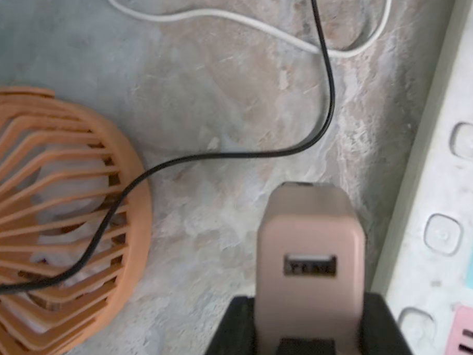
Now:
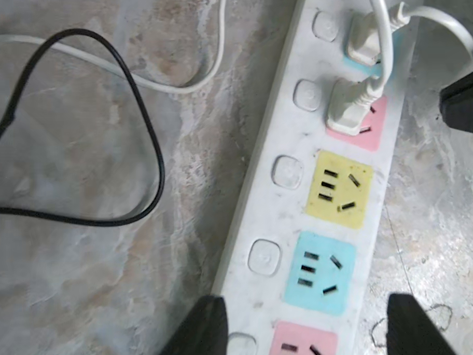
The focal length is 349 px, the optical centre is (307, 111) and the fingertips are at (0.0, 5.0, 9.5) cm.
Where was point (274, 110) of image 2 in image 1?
[451, 71]
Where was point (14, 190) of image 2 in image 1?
[207, 147]
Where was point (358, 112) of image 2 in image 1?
out of view
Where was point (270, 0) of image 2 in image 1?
out of view
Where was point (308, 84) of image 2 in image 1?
out of view
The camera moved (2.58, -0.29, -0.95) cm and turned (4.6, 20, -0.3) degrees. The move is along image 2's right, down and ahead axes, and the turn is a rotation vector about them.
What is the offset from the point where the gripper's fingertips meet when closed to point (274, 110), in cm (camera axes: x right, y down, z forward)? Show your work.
Match in image 1: (451, 71)
Lens distortion: small
With the camera's turn undone = (451, 71) rotated by (-4.6, -20, 0.3) degrees = (321, 102)
Disparity in x = 321 - 274 = 47 px
Pixels from centre = 321 - 307 = 14 px
Depth = (focal length · move right - pixels from centre · move ahead) / disparity = (349 · 2.58 - 14 · (-0.95)) / 47 = (900.42 - (-13.3)) / 47 = 913.72 / 47 = 19.4 cm
Right of the camera = (x - centre x) · depth / focal length = (274 - 307) · 19.4 / 349 = -1.8 cm
Down from the camera = (y - centre y) · depth / focal length = (110 - 111) · 19.4 / 349 = -0.1 cm
From the fingertips = (right, down, depth) - fingertips = (-1.8, -0.1, 19.4) - (0.0, 5.0, 9.5) = (-1.8, -5.1, 9.9) cm
If I closed now, would that point be between the fingertips? no
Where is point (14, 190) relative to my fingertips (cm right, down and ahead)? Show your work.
Match in image 1: (207, 147)
Lens distortion: small
With the camera's turn undone = (207, 147) rotated by (-4.6, -20, 0.3) degrees = (51, 185)
Disparity in x = 51 - 14 = 37 px
Pixels from centre = 51 - 307 = -256 px
Depth = (focal length · move right - pixels from centre · move ahead) / disparity = (349 · 2.58 - (-256) · (-0.95)) / 37 = (900.42 - 243.2) / 37 = 657.22 / 37 = 17.8 cm
Right of the camera ≈ -15.0 cm
Down from the camera ≈ 3.7 cm
From the fingertips = (right, down, depth) - fingertips = (-15.0, 3.7, 17.8) - (0.0, 5.0, 9.5) = (-15.0, -1.3, 8.3) cm
If I closed now, would that point be between the fingertips? no
